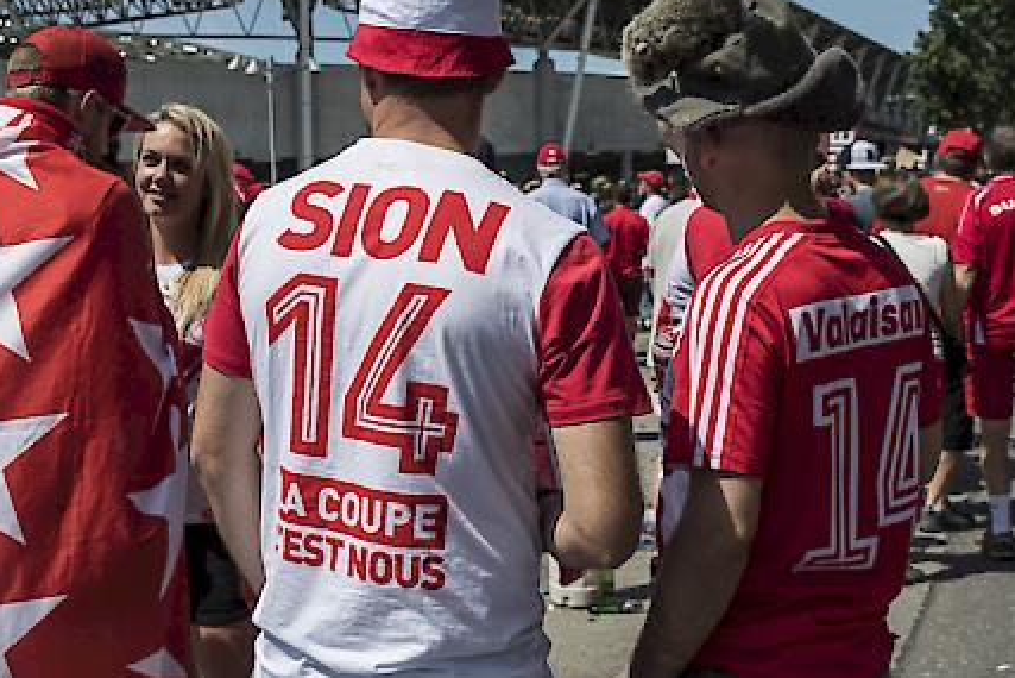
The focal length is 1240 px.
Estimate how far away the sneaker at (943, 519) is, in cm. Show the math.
Edge pixels: (919, 522), (975, 517)
True span parallel to the image plane ≈ 30.7 cm
Span in pixels = √((975 − 919)² + (522 − 517)²) = 56 px
Depth = focal length × true span / span in pixels = 1240 × 30.7 / 56 = 679.8 cm
